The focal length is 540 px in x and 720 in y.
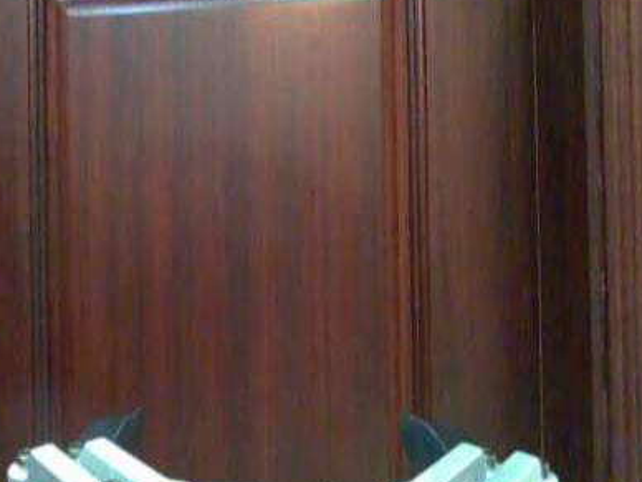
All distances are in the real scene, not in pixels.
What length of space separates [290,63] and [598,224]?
0.318 meters

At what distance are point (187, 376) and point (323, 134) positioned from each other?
0.249 metres

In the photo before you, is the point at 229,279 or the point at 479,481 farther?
the point at 229,279

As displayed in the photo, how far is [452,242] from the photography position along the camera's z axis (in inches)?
23.63

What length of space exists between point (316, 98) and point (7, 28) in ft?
1.168

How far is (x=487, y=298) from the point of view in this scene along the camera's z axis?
60.0cm

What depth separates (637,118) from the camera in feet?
1.633

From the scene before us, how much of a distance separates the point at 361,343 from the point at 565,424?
19.9cm

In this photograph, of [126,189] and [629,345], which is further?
[126,189]

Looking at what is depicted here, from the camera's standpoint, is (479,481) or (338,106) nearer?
(479,481)

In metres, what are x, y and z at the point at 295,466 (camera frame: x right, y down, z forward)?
(-0.028, 0.184, 0.588)

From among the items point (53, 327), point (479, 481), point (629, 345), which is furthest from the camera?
point (53, 327)

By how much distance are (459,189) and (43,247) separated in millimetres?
459

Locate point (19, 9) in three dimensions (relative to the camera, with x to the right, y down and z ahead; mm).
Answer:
(-341, -198, 571)

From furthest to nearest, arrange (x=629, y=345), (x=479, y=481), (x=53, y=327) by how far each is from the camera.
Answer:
1. (x=53, y=327)
2. (x=629, y=345)
3. (x=479, y=481)

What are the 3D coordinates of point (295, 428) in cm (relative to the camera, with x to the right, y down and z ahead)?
(-2.8, 15.3, 58.9)

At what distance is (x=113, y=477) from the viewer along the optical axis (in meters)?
0.135

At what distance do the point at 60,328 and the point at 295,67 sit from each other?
0.342 meters

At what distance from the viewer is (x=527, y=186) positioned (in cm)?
60.4

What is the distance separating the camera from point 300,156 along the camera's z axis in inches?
23.36

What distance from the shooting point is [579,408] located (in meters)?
0.525

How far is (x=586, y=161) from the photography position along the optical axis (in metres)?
0.513

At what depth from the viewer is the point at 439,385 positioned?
23.47 inches
